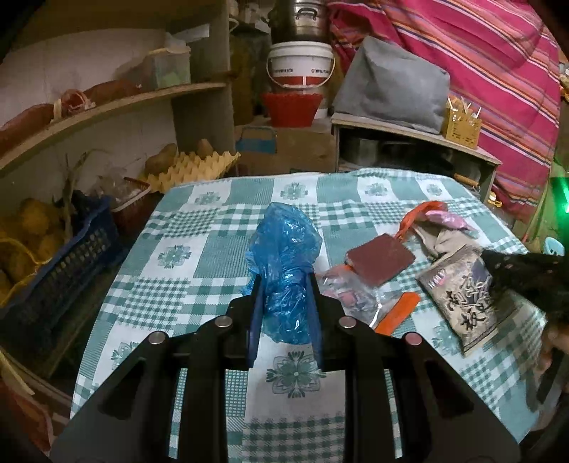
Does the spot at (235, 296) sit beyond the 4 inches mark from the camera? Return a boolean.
True

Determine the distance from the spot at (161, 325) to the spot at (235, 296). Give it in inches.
About 3.4 inches.

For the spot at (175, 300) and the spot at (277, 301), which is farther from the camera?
The spot at (175, 300).

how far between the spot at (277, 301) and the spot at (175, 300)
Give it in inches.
About 6.2 inches.

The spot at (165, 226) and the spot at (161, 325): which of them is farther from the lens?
The spot at (165, 226).

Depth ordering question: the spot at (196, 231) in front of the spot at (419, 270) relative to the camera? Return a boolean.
False

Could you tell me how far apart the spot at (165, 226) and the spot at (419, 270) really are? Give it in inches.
About 14.7 inches.

